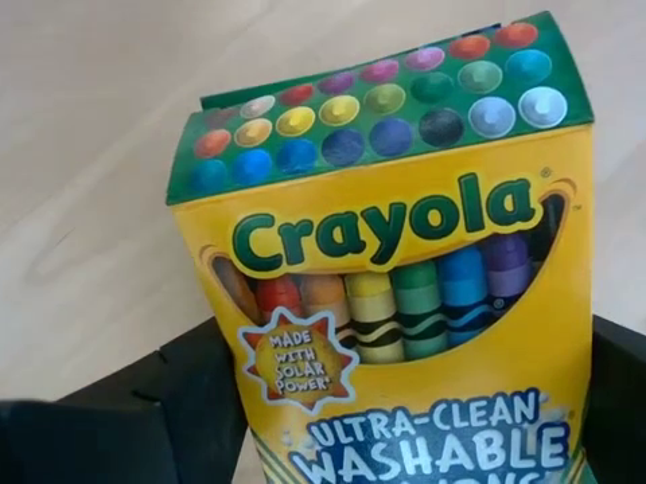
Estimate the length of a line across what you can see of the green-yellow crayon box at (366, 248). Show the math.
Real size ≈ 6.7 cm
Edges: (189, 248), (590, 248)
Apparent size = 590 - 189 = 401 px
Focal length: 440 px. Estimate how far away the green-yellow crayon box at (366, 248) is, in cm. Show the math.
Distance from the camera = focal length × real size / apparent size = 440 × 6.7 / 401 = 7.4 cm
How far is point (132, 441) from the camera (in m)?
0.055
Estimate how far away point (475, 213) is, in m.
0.068
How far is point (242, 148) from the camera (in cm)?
7.5
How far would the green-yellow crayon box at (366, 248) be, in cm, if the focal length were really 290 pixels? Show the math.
Distance from the camera = focal length × real size / apparent size = 290 × 6.7 / 401 = 4.8 cm
